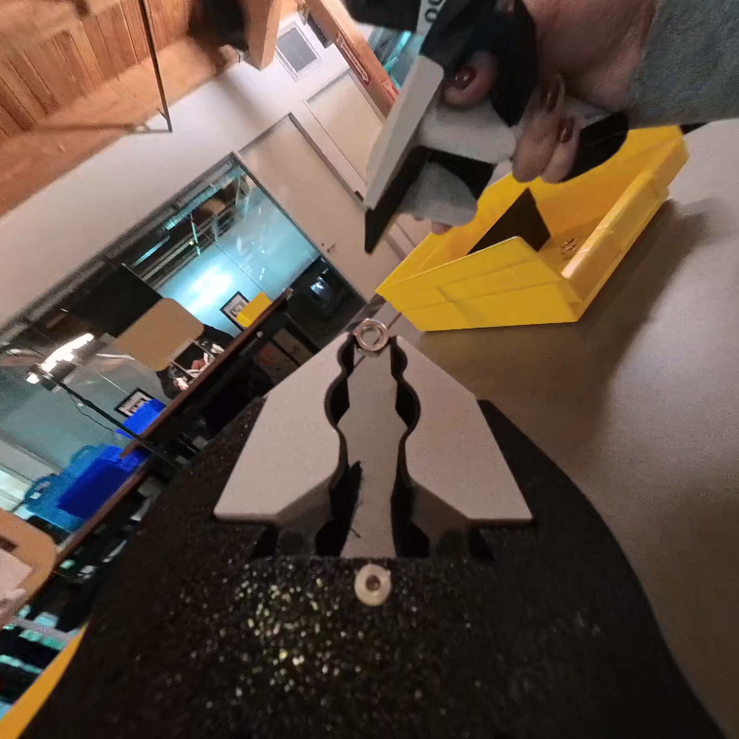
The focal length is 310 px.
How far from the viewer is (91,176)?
10.193 ft

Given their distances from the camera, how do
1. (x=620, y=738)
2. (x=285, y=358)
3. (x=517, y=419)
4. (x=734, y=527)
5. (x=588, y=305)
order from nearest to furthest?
(x=620, y=738), (x=734, y=527), (x=517, y=419), (x=588, y=305), (x=285, y=358)

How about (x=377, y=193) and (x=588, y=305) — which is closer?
(x=377, y=193)

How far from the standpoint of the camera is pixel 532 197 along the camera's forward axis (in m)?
0.413

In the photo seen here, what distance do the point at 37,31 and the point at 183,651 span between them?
3.646 meters

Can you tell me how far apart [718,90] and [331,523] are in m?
0.397

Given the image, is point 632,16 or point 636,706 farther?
point 632,16

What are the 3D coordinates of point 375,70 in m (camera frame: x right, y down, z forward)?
(0.061, -2.862, 2.965)

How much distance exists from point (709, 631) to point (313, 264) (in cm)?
448.3

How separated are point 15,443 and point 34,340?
1008 millimetres

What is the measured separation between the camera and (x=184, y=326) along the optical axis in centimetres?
160.6

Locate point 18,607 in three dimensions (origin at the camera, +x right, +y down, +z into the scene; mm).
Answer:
(-494, 336, 437)

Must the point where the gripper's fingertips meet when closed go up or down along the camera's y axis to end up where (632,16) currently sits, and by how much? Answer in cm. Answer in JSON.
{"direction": "up", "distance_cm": 14.4}

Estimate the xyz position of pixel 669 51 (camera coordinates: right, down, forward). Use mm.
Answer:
(140, -149, 145)

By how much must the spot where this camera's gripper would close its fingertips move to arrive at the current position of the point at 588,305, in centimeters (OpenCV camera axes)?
(20.3, -4.5, 13.6)

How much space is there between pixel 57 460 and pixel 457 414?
4.494 m

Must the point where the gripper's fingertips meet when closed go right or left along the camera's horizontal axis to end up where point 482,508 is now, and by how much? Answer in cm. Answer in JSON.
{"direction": "right", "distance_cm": 2.4}

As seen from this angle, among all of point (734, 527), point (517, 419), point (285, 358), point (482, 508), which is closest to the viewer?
point (482, 508)

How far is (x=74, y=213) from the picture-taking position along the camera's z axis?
10.037 ft

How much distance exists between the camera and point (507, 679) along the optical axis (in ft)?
0.134

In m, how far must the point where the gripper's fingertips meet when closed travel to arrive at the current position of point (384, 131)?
0.095

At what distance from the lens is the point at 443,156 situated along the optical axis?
0.627ft

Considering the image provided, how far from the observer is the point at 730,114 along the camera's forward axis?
0.160m

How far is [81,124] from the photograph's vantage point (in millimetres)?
2990

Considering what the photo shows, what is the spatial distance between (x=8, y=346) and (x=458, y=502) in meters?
4.581

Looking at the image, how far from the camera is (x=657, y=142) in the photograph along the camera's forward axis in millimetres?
297
